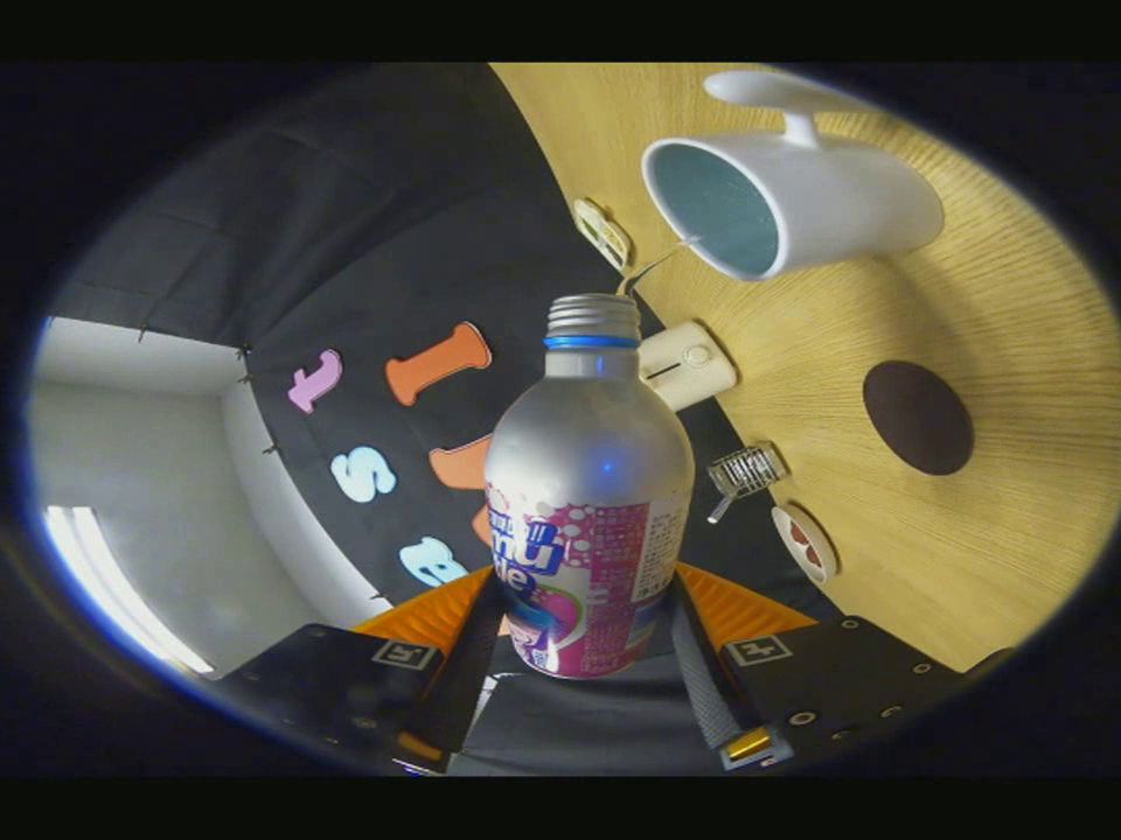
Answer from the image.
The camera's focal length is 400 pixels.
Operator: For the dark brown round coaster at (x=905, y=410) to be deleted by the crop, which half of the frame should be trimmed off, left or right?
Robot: Right
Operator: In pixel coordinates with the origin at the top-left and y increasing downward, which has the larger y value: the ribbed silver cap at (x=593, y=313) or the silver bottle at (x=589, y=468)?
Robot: The silver bottle
